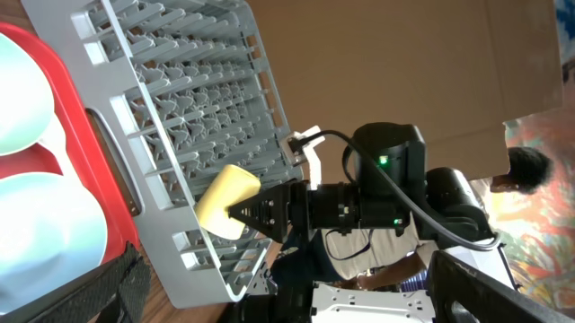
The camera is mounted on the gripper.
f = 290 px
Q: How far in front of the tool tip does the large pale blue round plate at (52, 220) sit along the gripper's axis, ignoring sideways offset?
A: It's 16.7 centimetres.
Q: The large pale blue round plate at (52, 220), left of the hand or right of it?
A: Left, I think.
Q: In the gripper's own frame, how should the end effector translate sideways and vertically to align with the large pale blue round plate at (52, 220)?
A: Move 24.0 centimetres left and 11.0 centimetres down.
